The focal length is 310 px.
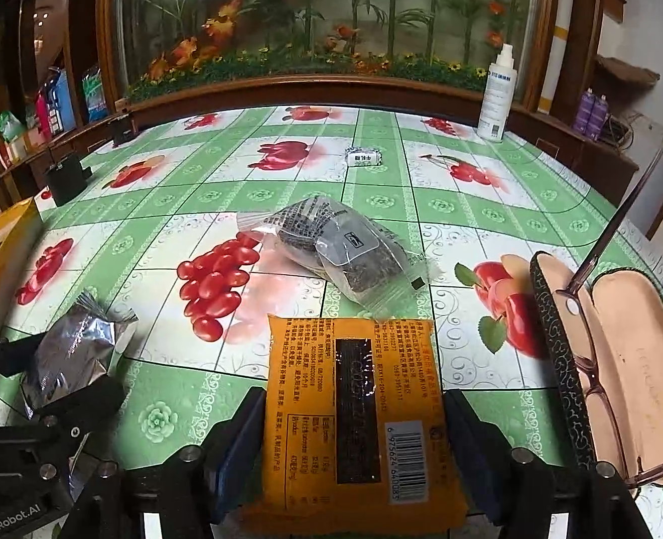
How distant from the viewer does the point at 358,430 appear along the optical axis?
0.095m

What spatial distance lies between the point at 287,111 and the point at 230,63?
0.857 meters

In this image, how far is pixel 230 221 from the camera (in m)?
0.226

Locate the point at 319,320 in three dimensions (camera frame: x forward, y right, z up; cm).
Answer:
(13.0, -0.5, -2.2)

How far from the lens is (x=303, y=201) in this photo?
160mm

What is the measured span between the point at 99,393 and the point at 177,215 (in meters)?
0.173

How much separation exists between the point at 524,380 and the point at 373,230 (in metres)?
0.113

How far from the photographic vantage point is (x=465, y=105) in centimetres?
101.2

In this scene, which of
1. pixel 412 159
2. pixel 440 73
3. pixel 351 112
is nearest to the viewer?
pixel 412 159

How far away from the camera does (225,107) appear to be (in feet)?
3.509

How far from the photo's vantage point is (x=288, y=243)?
0.518 ft

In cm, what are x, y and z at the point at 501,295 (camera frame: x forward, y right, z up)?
(17.0, 10.5, -1.4)

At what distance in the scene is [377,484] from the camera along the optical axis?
3.17 inches

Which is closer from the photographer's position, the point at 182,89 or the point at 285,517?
the point at 285,517

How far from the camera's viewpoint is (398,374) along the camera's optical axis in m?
0.111

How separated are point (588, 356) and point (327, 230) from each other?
0.164 metres

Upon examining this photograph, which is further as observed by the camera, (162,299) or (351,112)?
(351,112)
